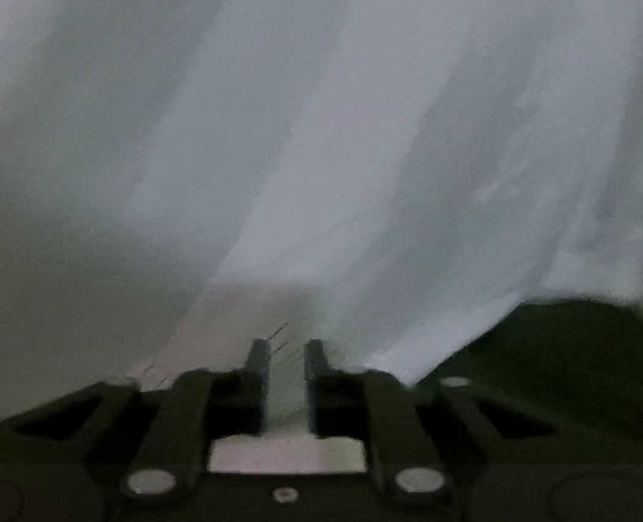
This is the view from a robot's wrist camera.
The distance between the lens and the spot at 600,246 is 38 cm.
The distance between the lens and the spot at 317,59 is 23 cm.
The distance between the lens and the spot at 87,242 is 25 cm.
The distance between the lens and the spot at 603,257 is 38 cm.
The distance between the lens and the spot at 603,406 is 25 cm.
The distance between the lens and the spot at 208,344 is 29 cm.
